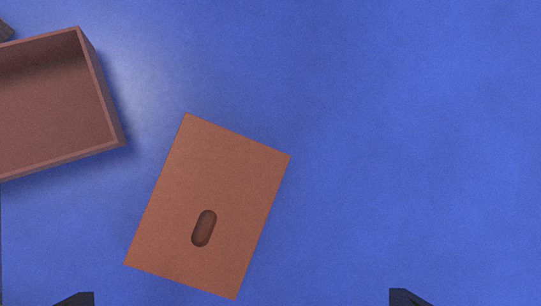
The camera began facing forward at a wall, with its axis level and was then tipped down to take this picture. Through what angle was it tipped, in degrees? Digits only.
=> 77
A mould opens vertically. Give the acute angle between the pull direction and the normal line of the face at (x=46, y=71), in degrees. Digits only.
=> 0
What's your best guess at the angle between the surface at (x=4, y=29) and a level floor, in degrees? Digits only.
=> 90
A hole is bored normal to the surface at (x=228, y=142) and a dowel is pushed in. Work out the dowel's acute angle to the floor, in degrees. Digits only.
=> 90
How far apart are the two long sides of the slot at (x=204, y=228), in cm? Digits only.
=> 1
